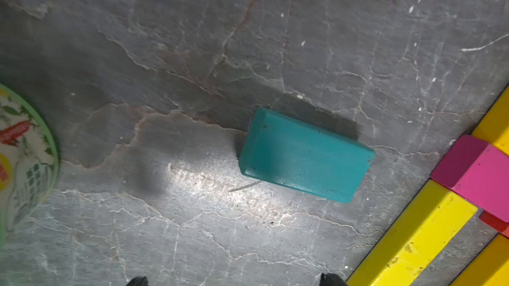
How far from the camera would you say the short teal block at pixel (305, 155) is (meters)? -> 0.116
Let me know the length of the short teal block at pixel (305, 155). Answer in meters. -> 0.063
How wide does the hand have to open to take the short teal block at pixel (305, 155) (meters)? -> 0.030
